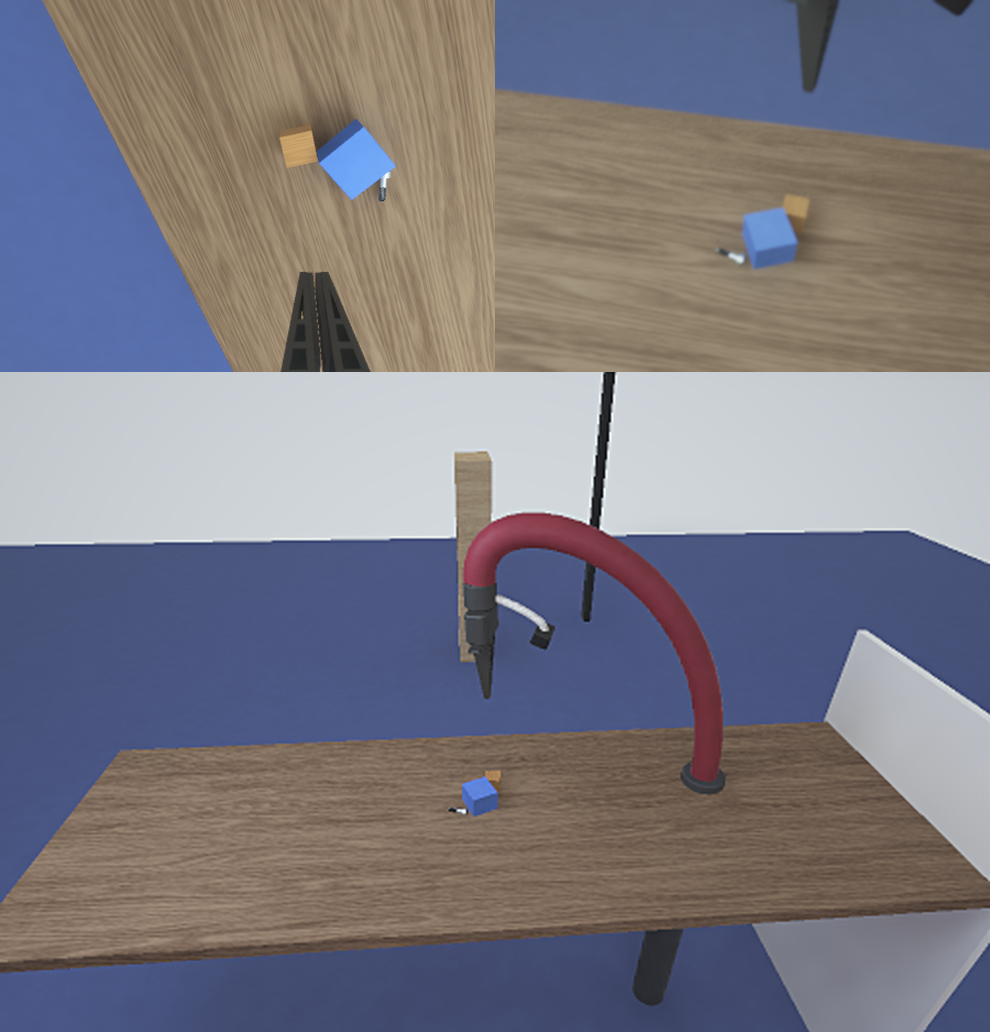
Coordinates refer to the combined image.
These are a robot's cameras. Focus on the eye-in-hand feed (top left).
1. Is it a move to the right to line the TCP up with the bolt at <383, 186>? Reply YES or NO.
YES
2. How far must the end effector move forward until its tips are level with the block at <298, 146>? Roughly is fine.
8 in
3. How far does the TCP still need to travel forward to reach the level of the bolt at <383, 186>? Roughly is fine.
8 in
